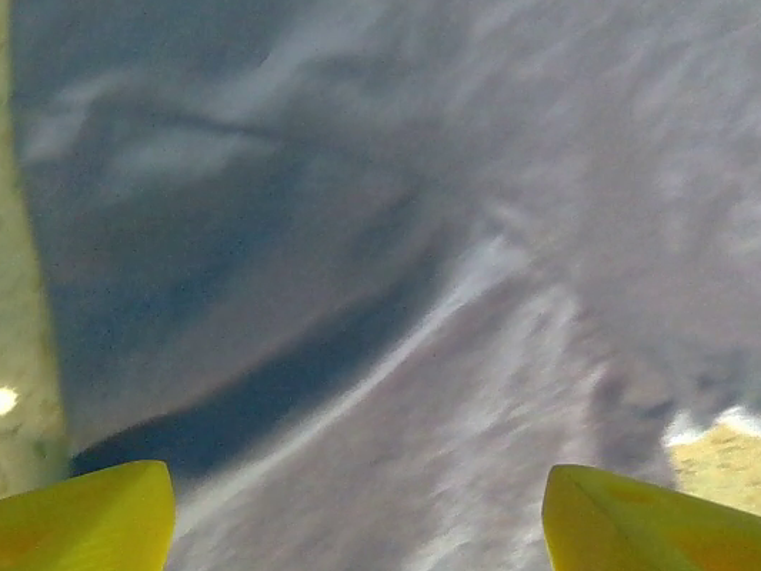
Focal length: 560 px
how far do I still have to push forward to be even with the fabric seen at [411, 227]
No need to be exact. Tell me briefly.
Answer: 6 cm in the pointing direction.
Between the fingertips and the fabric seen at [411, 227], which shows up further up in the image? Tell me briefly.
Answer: In the image, the fabric seen at [411, 227] appears further up.
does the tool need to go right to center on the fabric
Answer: yes
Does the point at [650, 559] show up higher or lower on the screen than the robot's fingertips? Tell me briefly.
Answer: The point at [650, 559] is lower in the shot.
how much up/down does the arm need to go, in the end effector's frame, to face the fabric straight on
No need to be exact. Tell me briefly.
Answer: About 2 cm up.
